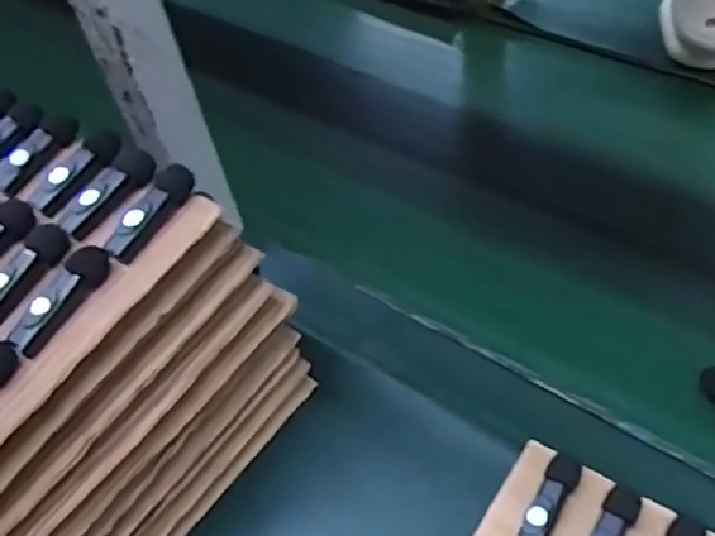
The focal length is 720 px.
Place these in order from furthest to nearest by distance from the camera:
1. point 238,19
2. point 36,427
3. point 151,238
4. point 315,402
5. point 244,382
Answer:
point 238,19 → point 315,402 → point 244,382 → point 151,238 → point 36,427

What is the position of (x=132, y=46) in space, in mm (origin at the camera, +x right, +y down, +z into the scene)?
(-144, -143, 471)

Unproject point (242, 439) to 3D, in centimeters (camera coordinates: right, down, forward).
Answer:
(-7.8, 11.6, 49.8)

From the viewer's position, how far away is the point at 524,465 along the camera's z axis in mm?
426

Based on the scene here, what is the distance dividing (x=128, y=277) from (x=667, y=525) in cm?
32.0

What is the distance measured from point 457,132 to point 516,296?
0.732 feet

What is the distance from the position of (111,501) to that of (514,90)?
0.65 meters

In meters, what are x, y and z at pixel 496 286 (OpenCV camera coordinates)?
(0.138, 0.018, 0.713)

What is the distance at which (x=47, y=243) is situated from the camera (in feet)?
1.34

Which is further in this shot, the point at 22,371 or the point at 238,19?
the point at 238,19

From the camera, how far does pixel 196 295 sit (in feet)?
1.38

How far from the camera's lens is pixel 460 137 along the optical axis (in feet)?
2.69

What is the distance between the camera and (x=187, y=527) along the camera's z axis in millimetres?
486

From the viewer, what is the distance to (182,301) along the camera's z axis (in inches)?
16.34

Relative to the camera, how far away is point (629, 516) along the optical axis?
1.285 feet

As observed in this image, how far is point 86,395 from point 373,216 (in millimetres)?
363

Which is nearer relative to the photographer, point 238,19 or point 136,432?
point 136,432

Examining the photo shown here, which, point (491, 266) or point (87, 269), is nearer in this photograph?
point (87, 269)

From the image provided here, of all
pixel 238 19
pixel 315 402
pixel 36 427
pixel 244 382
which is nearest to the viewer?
pixel 36 427

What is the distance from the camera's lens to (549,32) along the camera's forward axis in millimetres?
814

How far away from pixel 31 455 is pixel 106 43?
26.0 cm

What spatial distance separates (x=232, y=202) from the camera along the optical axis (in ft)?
1.97

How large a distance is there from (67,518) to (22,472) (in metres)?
0.04
